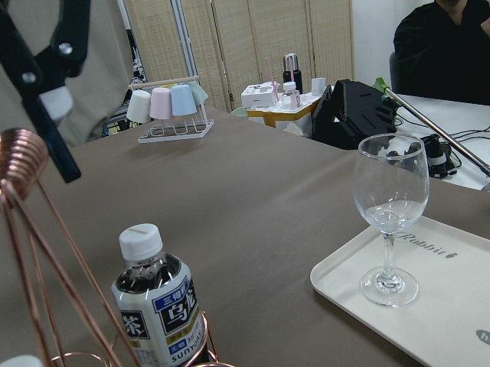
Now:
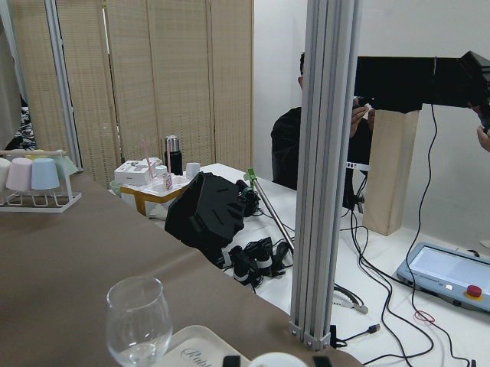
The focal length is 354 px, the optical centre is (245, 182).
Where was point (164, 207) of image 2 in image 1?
[297, 125]
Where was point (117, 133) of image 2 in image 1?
[223, 68]
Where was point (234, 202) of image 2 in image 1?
[380, 107]
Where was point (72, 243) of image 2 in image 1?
[226, 159]
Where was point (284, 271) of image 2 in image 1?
[455, 170]
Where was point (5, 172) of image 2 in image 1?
[147, 102]
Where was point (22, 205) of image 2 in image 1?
[165, 135]
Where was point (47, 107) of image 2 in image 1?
[156, 50]
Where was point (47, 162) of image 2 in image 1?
[183, 88]
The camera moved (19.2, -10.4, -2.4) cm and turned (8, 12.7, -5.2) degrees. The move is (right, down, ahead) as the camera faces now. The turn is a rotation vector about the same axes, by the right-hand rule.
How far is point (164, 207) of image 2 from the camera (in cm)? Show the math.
In image 1: (297, 125)
Lens distortion: small
With the camera's turn undone = (297, 125) rotated by (-8, -12.7, 5.2) degrees = (221, 177)
Shift in x = 221 - 164 = 57 px
Pixels from centre = 221 - 245 = -24 px
Depth = (focal length * move right - pixels from centre * move ahead) / shift = (354 * 19.2 - (-24) * (-2.4)) / 57 = (6796.8 - 57.6) / 57 = 6739.2 / 57 = 118.2 cm
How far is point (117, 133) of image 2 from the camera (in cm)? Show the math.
In image 1: (223, 68)
Lens distortion: small
With the camera's turn undone = (223, 68) rotated by (-8, -12.7, 5.2) degrees = (152, 113)
Shift in x = 152 - 117 = 35 px
Pixels from centre = 152 - 245 = -93 px
Depth = (focal length * move right - pixels from centre * move ahead) / shift = (354 * 19.2 - (-93) * (-2.4)) / 35 = (6796.8 - 223.2) / 35 = 6573.6 / 35 = 187.8 cm
